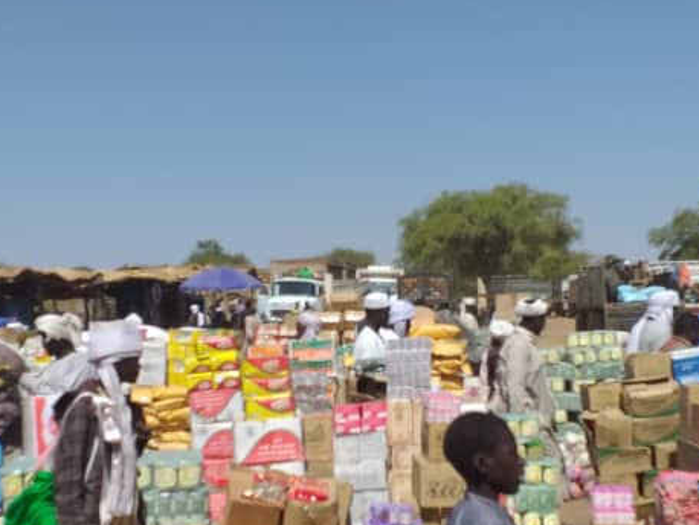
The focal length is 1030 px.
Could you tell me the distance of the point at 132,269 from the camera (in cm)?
2500

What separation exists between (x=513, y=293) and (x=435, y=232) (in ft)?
107

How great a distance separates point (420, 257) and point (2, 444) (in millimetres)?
52589

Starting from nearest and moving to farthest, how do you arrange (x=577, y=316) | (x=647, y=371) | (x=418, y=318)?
(x=647, y=371) < (x=418, y=318) < (x=577, y=316)

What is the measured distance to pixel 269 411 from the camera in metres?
7.63

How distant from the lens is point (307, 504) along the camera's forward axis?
535 centimetres

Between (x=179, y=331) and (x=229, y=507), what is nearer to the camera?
(x=229, y=507)

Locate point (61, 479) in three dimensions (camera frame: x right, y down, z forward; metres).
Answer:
(-1.14, 0.86, 4.07)

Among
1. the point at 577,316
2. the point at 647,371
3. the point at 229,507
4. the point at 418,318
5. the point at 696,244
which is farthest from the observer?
the point at 696,244

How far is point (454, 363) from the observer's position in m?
10.3

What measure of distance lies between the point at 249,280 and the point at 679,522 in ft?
71.0

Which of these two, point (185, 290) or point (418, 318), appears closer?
point (418, 318)

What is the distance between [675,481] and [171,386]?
495 cm

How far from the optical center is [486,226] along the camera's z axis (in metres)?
58.2

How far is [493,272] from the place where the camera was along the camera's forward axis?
58.3 meters

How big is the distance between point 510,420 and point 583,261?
53197mm

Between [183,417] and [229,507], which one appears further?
[183,417]

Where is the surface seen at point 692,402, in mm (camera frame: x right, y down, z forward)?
(2393, 979, 7153)

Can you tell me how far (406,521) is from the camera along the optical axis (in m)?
5.54

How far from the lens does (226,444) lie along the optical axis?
6861 mm

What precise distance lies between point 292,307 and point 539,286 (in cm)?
766

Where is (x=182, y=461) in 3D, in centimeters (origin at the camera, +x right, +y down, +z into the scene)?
(-90, 107, 552)

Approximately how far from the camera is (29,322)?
78.9 feet
